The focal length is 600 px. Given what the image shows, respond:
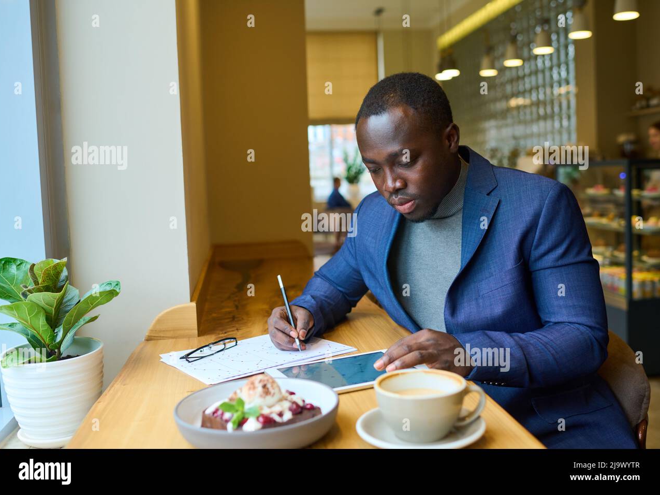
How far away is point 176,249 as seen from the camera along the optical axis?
1.71 m

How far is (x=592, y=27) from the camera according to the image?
664 cm

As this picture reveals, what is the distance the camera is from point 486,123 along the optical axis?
30.2 ft

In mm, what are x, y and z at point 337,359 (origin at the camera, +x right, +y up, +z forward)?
(16, -245, 1326)

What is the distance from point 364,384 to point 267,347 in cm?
39

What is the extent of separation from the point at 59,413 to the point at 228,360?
0.36 meters

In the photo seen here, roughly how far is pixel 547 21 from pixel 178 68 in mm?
5565

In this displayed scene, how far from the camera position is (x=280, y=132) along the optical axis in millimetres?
3691

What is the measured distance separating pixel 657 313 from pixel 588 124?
3.44 meters

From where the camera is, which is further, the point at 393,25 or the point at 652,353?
the point at 393,25

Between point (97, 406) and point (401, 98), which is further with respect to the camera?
point (401, 98)

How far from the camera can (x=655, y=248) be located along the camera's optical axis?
4.00 meters

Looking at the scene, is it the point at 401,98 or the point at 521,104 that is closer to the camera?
the point at 401,98

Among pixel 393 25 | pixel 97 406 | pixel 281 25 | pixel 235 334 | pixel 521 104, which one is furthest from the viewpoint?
pixel 393 25

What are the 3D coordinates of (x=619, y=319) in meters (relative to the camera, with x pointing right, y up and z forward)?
(1.93, -0.48, 4.05)

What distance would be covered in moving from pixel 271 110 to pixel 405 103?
2385mm

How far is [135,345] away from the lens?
1.72 meters

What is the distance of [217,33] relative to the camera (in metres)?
3.56

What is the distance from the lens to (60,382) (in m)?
1.25

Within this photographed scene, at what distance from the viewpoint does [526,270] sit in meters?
1.39

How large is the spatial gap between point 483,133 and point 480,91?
63cm

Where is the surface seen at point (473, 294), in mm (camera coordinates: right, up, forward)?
(336, -110, 1417)

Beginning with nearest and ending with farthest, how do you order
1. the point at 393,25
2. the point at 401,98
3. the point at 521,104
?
the point at 401,98 < the point at 521,104 < the point at 393,25
